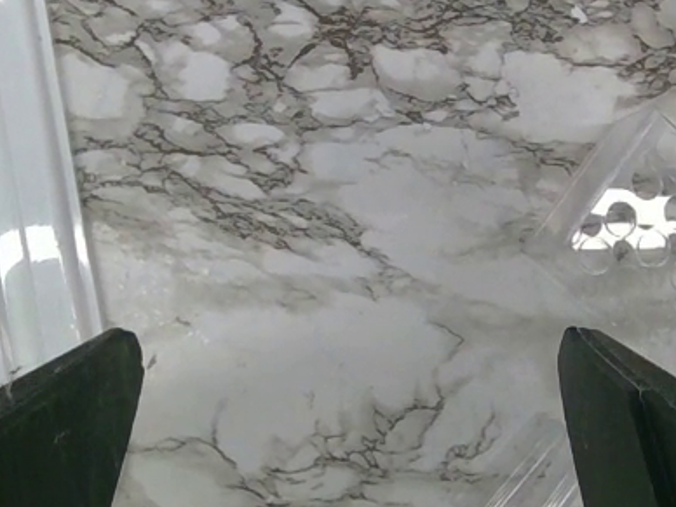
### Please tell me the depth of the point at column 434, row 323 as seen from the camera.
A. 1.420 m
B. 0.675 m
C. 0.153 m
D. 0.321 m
D.

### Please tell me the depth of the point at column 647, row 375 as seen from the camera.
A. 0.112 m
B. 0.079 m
A.

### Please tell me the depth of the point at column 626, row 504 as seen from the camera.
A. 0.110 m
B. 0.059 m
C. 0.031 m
A.

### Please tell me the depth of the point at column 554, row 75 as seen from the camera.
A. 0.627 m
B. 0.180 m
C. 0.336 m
C.

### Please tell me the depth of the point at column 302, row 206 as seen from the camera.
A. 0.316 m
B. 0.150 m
A.

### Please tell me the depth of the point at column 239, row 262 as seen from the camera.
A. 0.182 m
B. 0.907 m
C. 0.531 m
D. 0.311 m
D.

